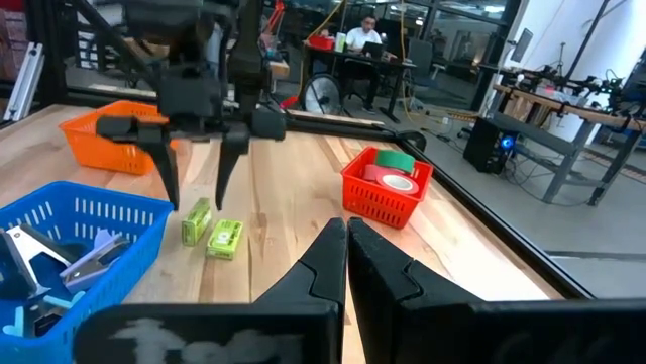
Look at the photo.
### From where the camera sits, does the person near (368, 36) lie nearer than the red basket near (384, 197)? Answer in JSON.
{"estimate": false}

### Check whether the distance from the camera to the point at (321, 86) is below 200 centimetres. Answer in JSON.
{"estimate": false}

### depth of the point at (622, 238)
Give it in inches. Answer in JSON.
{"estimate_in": 97.2}

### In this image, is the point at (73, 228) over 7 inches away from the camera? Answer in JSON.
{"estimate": true}

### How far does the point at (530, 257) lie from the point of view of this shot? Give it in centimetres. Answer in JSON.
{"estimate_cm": 45.3}

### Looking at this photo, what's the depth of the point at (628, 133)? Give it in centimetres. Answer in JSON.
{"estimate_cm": 282.0}

